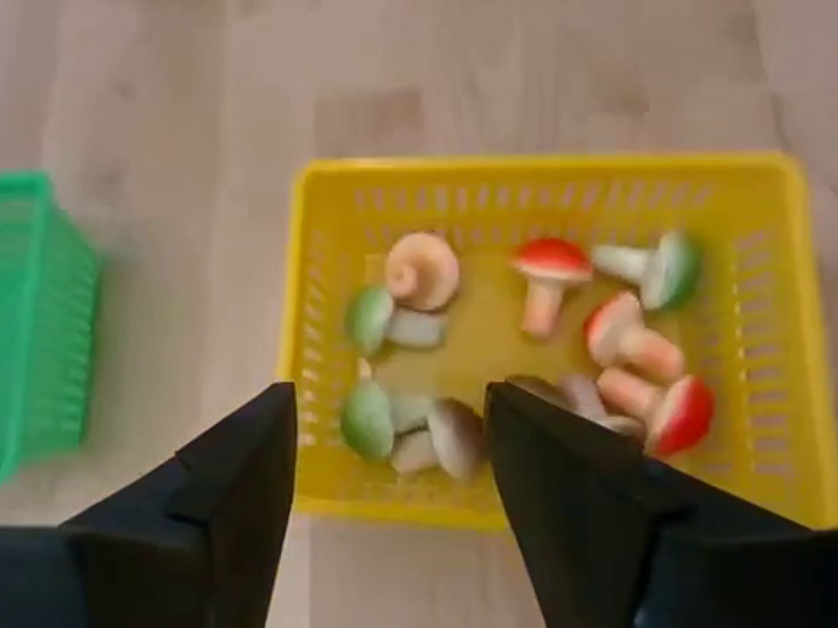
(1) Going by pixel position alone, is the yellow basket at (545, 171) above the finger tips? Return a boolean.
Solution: true
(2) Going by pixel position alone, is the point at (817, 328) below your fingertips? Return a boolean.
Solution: false
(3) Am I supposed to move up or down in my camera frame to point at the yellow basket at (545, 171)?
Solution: up
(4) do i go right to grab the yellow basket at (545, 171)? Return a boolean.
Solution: true
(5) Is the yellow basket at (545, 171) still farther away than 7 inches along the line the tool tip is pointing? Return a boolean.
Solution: false
